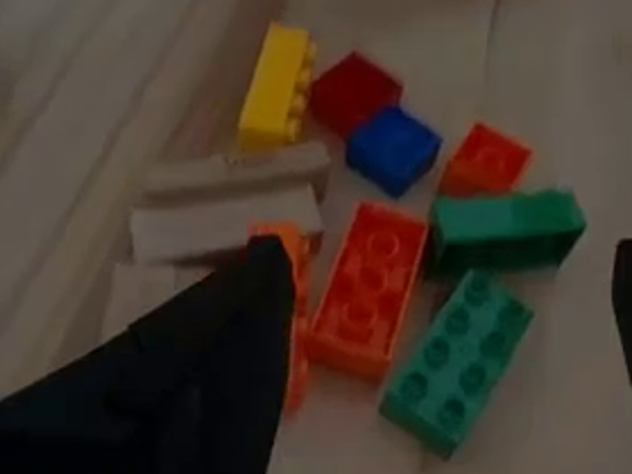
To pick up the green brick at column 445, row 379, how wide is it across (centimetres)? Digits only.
3.1
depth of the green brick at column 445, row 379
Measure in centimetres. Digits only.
27.0
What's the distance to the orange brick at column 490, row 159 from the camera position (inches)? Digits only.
13.3
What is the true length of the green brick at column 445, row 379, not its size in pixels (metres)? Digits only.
0.066
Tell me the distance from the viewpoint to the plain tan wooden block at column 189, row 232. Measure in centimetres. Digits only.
29.5
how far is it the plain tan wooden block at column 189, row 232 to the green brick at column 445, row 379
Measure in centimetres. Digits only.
11.6
